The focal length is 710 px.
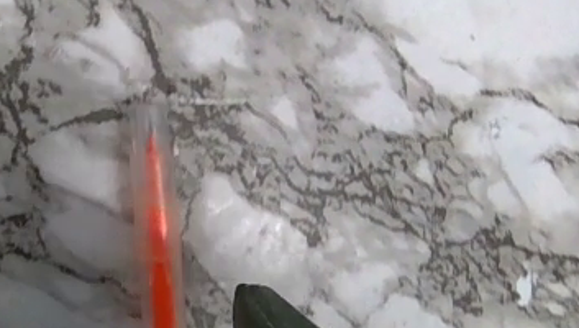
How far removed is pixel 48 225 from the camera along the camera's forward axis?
0.478 feet

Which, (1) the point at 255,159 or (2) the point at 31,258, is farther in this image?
(1) the point at 255,159

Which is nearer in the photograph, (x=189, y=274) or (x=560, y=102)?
(x=189, y=274)

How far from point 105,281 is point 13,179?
3.1 centimetres

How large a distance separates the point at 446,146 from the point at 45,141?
101 mm

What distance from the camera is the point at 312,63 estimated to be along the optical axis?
170mm

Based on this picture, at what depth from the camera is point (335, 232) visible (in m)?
0.18

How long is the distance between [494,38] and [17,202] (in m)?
0.12

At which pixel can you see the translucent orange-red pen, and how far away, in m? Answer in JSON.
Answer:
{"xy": [159, 302], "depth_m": 0.157}

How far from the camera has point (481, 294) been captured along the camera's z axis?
202 millimetres

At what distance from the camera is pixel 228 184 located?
6.46 inches

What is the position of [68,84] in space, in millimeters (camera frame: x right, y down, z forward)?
(-46, -17, 144)

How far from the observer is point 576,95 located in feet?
0.68

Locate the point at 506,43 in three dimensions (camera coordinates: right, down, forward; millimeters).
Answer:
(52, -30, 195)

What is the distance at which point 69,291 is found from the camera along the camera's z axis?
5.89 inches

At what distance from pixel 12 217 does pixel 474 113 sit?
0.386ft

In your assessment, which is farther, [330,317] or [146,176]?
[330,317]

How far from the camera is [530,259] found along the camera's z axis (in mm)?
208
